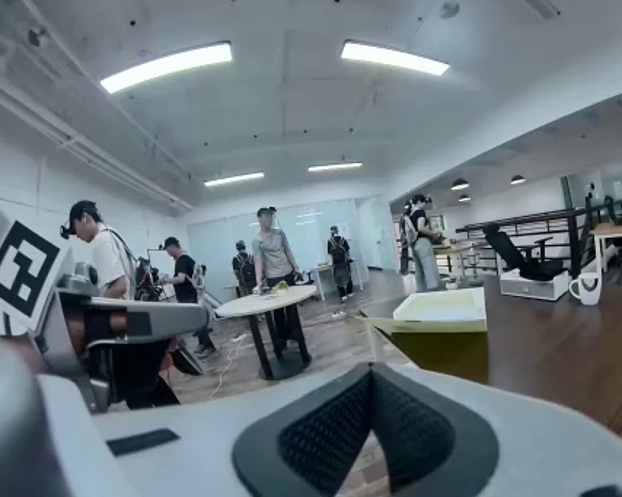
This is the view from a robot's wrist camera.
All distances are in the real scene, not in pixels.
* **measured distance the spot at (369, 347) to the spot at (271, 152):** 479 cm
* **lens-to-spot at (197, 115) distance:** 362 cm
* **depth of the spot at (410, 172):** 460 cm
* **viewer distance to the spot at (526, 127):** 170 cm
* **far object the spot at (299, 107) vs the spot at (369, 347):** the spot at (299, 107)
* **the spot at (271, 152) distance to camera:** 519 cm
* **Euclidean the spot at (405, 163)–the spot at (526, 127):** 306 cm
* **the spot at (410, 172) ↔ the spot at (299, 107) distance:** 278 cm
